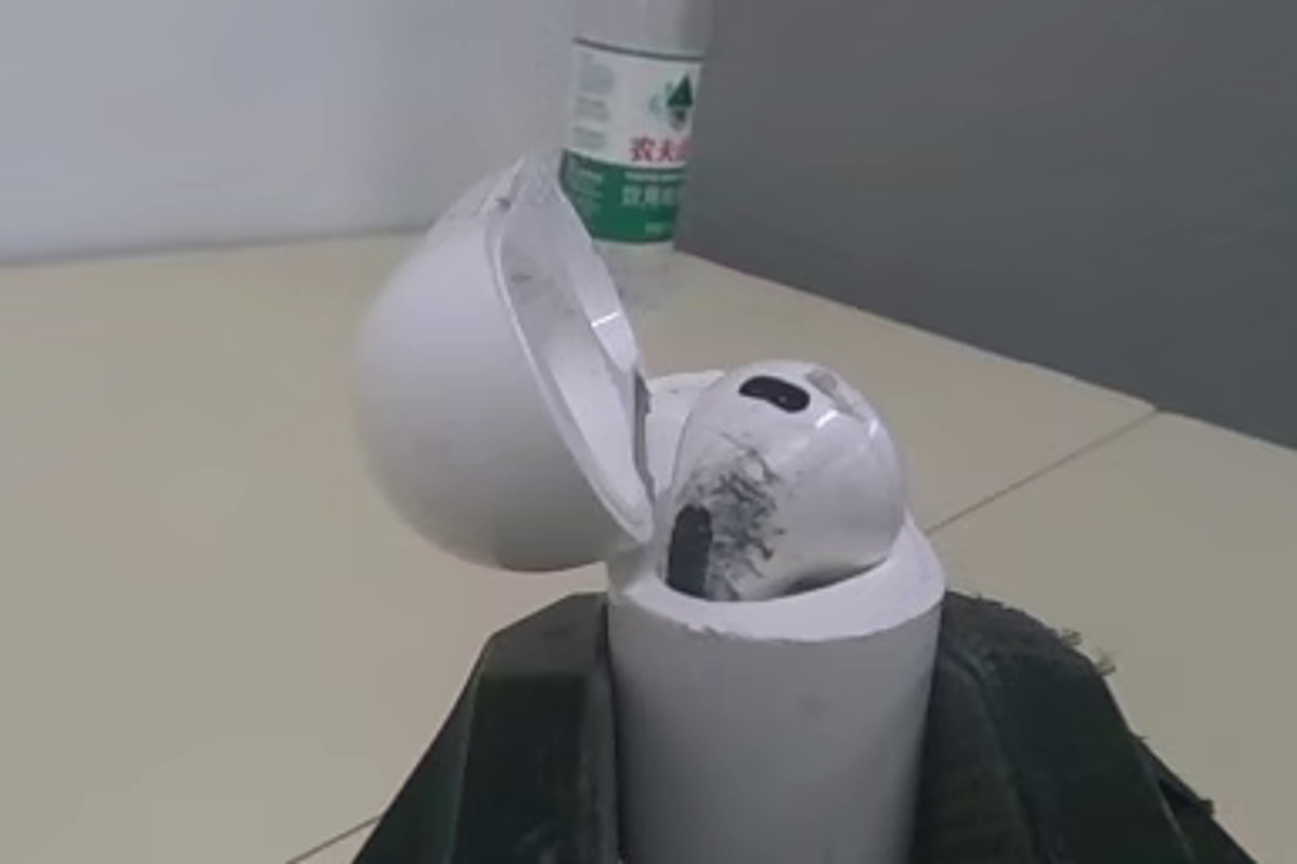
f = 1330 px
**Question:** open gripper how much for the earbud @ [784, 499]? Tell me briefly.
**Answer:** Probably around 1.3 centimeters.

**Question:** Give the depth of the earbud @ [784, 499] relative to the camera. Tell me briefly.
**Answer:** The depth is 7.5 centimeters.

